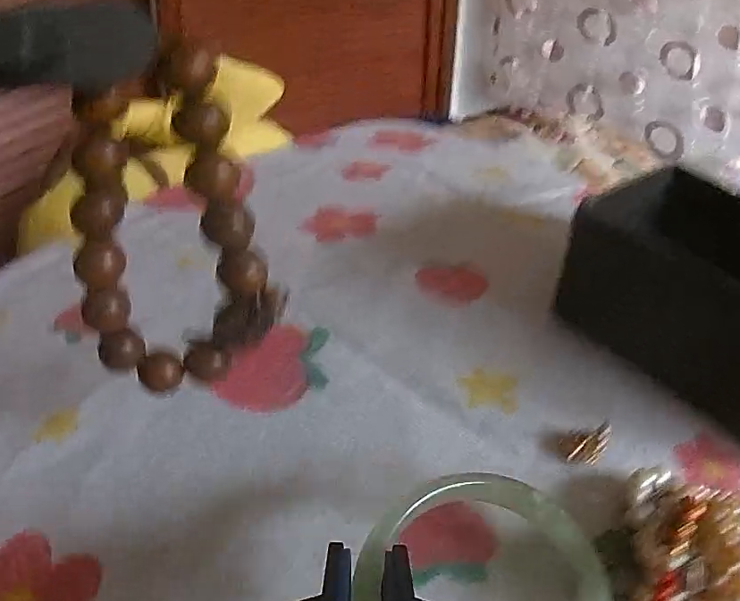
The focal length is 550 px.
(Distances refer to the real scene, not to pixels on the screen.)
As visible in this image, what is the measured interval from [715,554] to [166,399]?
0.21m

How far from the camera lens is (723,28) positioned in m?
1.45

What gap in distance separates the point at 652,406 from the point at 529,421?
0.200 feet

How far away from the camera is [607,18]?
1.73 meters

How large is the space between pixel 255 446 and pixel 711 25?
6.731ft

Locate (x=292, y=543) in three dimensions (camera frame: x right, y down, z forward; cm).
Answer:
(-2.5, 7.6, 16.1)

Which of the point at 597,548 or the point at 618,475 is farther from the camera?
the point at 618,475

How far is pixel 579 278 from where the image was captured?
0.719 ft

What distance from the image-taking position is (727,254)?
26.4 centimetres

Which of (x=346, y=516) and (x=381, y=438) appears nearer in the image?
(x=346, y=516)

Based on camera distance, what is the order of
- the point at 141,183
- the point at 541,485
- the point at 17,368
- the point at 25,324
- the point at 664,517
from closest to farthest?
the point at 664,517, the point at 541,485, the point at 17,368, the point at 25,324, the point at 141,183

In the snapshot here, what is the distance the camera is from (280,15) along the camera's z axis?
0.90m

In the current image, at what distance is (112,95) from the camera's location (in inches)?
4.08

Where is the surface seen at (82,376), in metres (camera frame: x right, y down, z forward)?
(-0.131, 0.029, 0.226)

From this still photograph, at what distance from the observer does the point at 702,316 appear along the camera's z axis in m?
0.18

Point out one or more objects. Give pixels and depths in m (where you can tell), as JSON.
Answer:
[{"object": "wooden bead bracelet", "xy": [169, 217]}, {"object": "counter", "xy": [156, 468], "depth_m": 0.185}, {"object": "black box", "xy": [710, 316], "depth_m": 0.178}]

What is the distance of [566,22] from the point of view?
6.049 ft

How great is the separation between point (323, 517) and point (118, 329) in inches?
3.51
